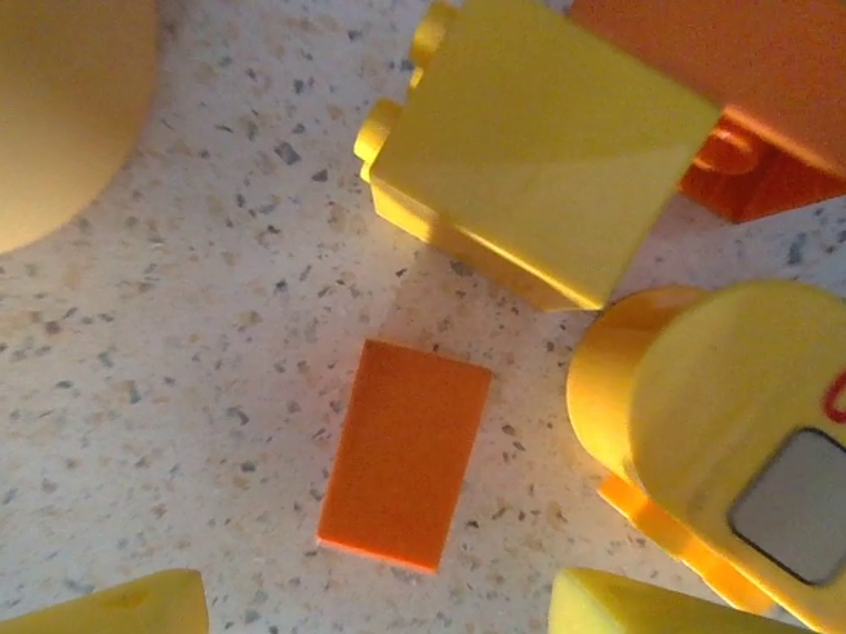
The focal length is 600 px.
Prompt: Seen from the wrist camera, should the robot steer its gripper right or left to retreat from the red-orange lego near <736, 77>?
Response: left

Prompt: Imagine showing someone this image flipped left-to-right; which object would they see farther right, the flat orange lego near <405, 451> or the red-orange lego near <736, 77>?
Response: the flat orange lego

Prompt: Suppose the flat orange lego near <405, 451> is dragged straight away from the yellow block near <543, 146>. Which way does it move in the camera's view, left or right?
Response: left

